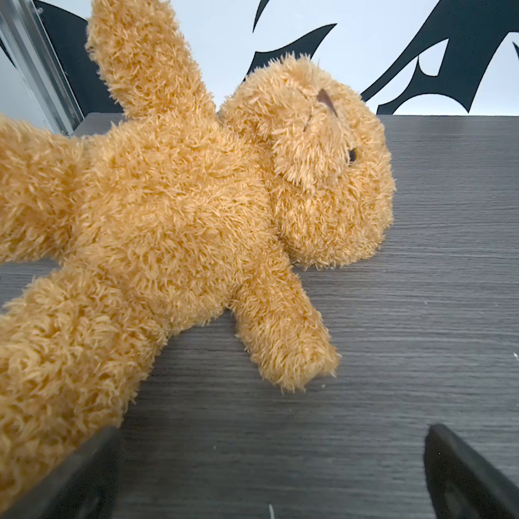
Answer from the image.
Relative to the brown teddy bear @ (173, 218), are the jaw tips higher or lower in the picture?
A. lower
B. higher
A
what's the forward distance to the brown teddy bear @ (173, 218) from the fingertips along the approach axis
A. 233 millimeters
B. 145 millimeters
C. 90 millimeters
C
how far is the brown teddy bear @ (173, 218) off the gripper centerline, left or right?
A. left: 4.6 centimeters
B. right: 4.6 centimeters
A
